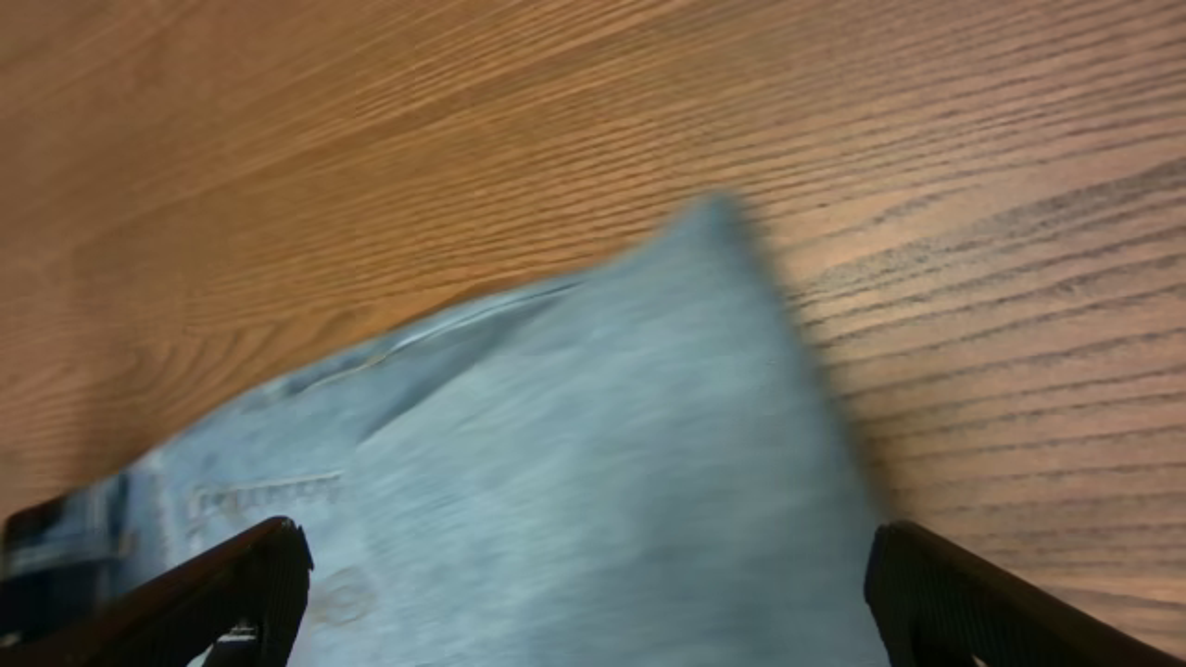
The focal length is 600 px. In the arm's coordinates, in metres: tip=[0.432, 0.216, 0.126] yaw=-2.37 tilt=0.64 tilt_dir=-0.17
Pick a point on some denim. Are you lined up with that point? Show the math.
Denim: pixel (558, 465)
Where the gripper would land if lowered vertically: (738, 454)
Offset right in the picture ≈ -0.071 m
Offset up in the picture ≈ -0.009 m
Picture right, in the arm's axes = (cos(yaw), sin(yaw)) = (cos(-2.37), sin(-2.37)) = (-0.717, -0.697)
Picture up, in the arm's axes = (-sin(yaw), cos(yaw)) = (0.697, -0.717)
Move = offset right × picture right + offset up × picture up = -0.071 × (-0.717, -0.697) + (-0.009) × (0.697, -0.717) = (0.045, 0.056) m
Target = tip + move = (0.432, 0.216) + (0.045, 0.056) = (0.477, 0.272) m
Length of the move = √(0.045² + 0.056²) = 0.072 m
Lined up (within 0.02 m)? 0.072 ≥ 0.02, so no
